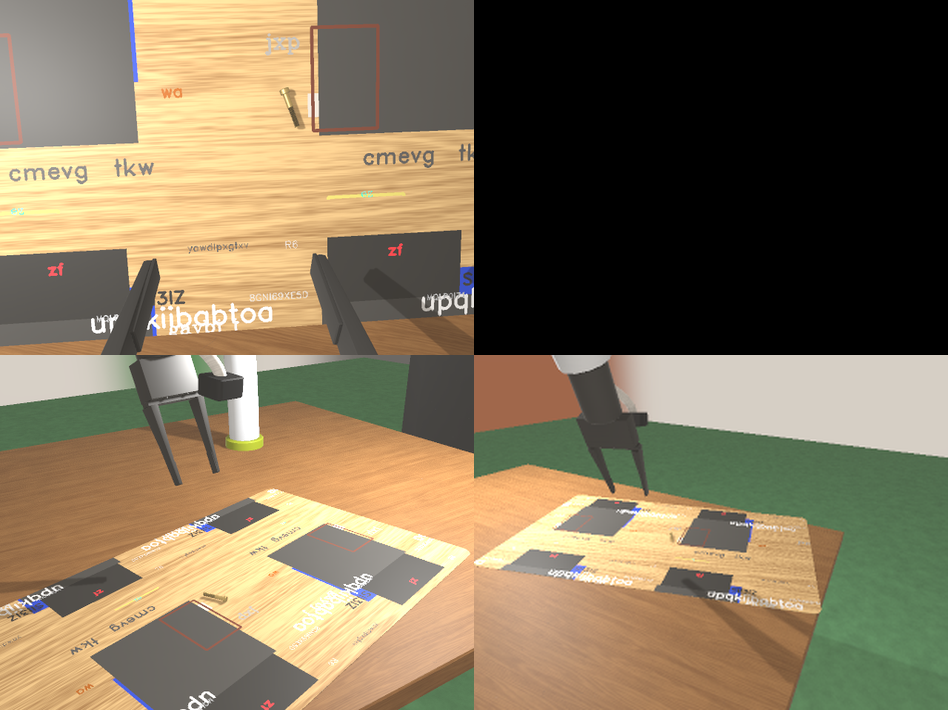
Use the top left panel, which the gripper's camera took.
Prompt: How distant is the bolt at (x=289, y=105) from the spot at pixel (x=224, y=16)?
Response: 8.7cm

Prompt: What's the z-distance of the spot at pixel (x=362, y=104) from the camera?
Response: 23.4cm

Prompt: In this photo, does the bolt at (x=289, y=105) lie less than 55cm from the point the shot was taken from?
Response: yes

